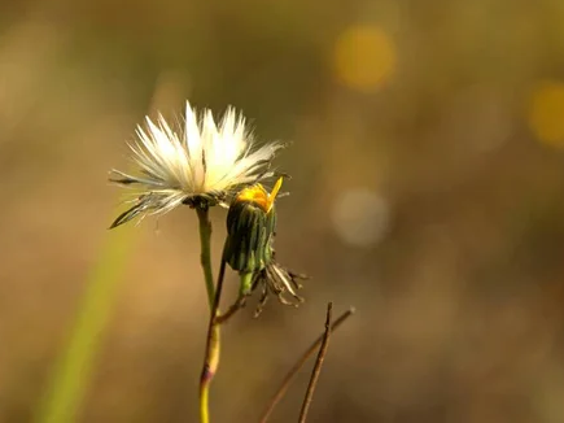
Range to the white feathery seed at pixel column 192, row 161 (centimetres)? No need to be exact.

17 centimetres

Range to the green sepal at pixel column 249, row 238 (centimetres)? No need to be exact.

16 centimetres

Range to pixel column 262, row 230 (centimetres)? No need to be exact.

16 centimetres

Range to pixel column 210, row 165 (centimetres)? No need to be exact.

17 centimetres

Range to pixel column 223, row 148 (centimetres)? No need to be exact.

17 centimetres

